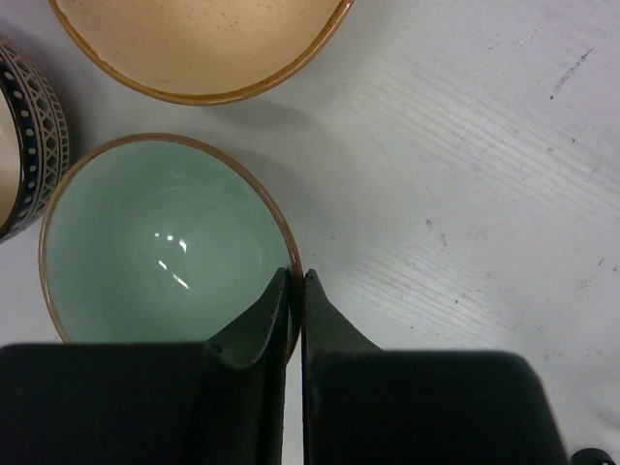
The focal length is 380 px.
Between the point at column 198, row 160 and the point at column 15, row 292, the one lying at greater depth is the point at column 15, row 292.
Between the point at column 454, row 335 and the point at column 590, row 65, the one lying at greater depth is the point at column 454, row 335.
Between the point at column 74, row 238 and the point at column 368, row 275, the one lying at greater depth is the point at column 368, row 275.
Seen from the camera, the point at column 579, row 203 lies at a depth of 18 centimetres.
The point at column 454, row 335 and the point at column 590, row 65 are 14 centimetres apart.
